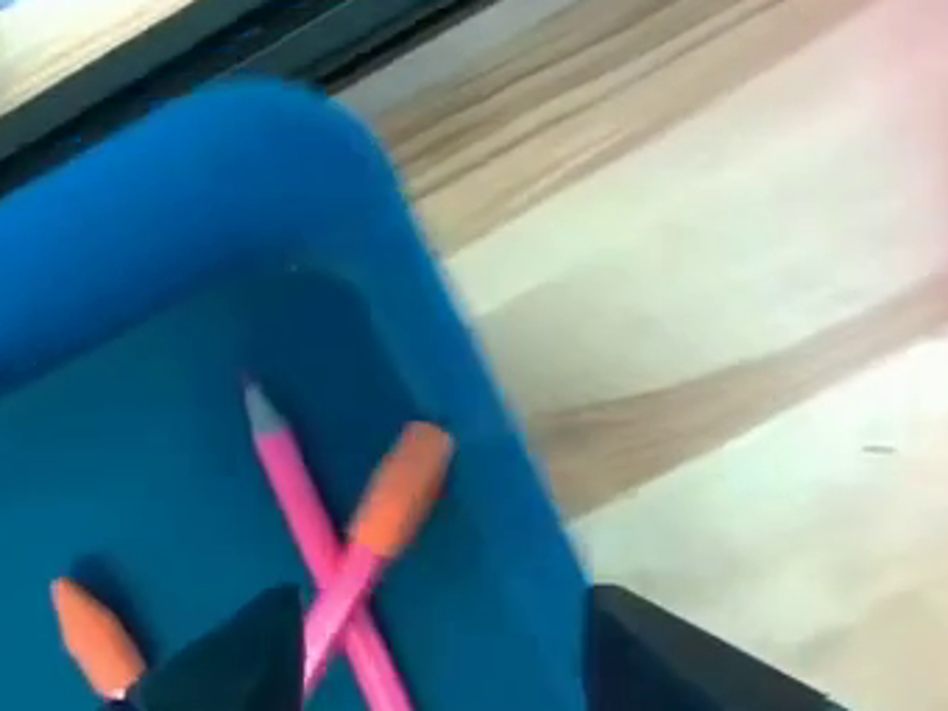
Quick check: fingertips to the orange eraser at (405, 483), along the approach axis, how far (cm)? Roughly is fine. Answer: I'd say 6 cm.
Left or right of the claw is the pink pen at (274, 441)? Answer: The pink pen at (274, 441)? left.
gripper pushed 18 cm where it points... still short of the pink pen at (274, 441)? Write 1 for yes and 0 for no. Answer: 0
